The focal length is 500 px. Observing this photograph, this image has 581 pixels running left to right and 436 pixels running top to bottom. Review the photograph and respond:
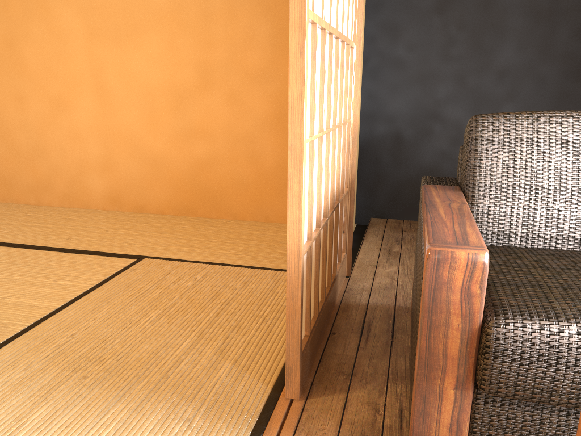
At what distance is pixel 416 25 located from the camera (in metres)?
2.99

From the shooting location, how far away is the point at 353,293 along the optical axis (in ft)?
6.96

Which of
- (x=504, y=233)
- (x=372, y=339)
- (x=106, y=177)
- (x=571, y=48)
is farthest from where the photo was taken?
(x=106, y=177)

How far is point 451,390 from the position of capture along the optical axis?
1.07 metres

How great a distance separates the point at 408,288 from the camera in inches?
86.0

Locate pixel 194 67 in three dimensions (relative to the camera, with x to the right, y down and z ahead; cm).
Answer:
(-59, -98, 306)

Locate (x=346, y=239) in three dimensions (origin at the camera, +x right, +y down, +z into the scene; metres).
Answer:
(0.25, 0.05, 2.25)

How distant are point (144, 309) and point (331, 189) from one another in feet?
2.80

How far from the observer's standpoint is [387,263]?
249cm

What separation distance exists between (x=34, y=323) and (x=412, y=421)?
1.39 meters

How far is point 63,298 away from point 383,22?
234 cm

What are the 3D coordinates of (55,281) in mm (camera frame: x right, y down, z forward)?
(-1032, 233, 2207)

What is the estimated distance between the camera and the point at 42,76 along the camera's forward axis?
3322 mm

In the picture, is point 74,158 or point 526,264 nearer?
point 526,264

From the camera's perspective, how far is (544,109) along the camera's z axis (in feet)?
9.67

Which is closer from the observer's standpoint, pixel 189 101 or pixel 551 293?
pixel 551 293

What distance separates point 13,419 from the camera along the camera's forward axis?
1.30 meters

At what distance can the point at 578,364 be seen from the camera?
962 mm

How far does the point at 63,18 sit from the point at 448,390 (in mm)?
3218

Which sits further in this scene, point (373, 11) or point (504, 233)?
point (373, 11)

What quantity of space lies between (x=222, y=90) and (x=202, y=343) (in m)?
1.84

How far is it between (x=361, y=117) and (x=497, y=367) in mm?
2410

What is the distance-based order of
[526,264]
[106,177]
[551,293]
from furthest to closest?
[106,177]
[526,264]
[551,293]
